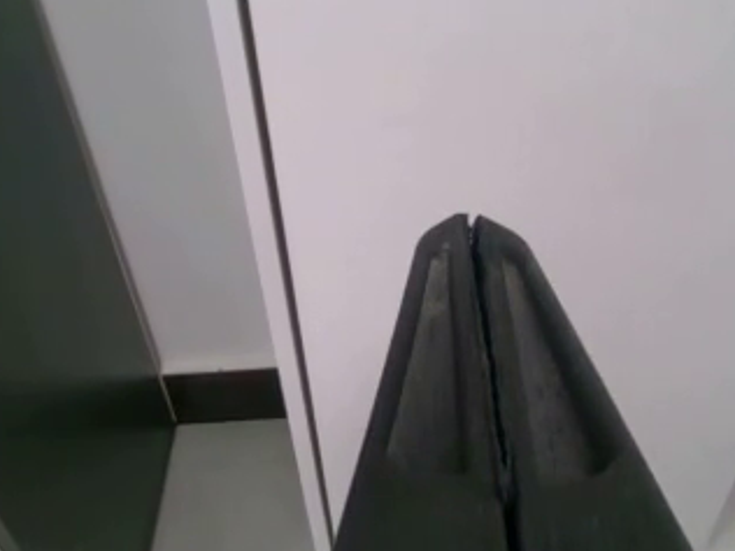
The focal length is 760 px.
depth from camera for the spot at (145, 149)
Measure in mm.
Answer: 552
Does the gap between the lens and the spot at (303, 233) exceed 400 mm? (Y/N)
Answer: N
Camera-to-spot at (373, 229) range in mm?
Answer: 288
What's the depth of the spot at (56, 208) in this frame in mm?
Answer: 495
At what distance from the camera does the spot at (666, 226) appear in mm?
Answer: 294
Along the viewing direction, how far away is the spot at (364, 215) in mm?
Answer: 284
How far does the camera sit from the spot at (419, 112) in mm?
Answer: 257
Checking: how far is the spot at (419, 112) from the spot at (56, 208) in mm?
Answer: 320
